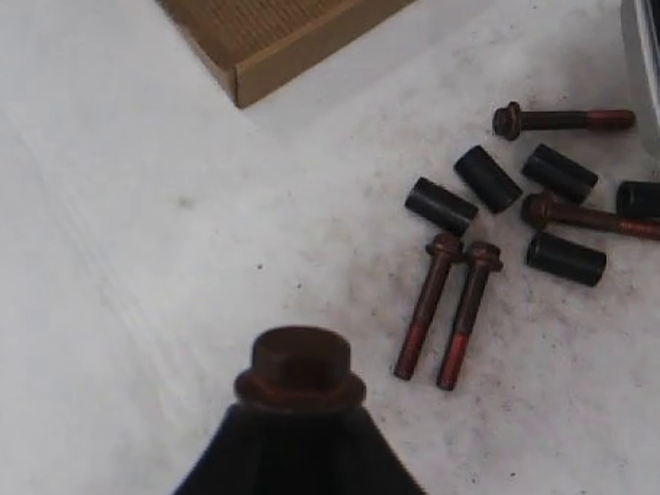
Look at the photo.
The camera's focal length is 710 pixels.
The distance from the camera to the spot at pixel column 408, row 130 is 39.2 cm.
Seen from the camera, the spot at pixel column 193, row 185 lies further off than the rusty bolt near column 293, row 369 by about 26.8 cm.
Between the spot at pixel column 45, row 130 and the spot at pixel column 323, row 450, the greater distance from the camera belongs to the spot at pixel column 45, row 130.
